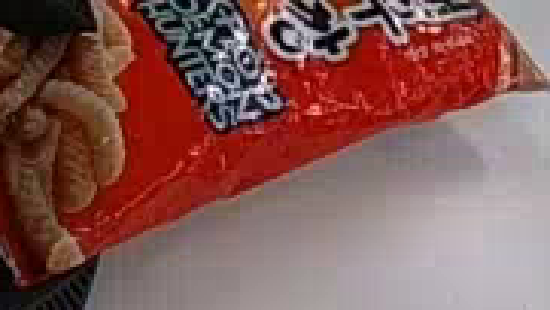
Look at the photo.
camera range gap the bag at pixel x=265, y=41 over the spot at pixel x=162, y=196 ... 1.2 in
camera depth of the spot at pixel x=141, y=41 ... 7.4 in
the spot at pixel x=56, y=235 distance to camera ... 6.4 in
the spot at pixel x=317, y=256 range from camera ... 8.8 in
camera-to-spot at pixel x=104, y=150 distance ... 6.7 in
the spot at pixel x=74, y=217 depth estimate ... 6.5 in
